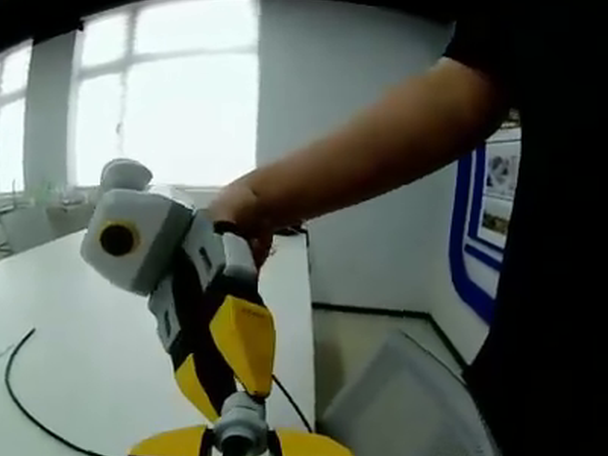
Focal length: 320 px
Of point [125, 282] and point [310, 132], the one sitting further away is point [310, 132].
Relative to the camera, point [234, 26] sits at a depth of 232 cm.
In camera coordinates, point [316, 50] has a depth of 233 cm.
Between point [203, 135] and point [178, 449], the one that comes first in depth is point [178, 449].
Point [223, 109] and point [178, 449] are 266 cm apart.
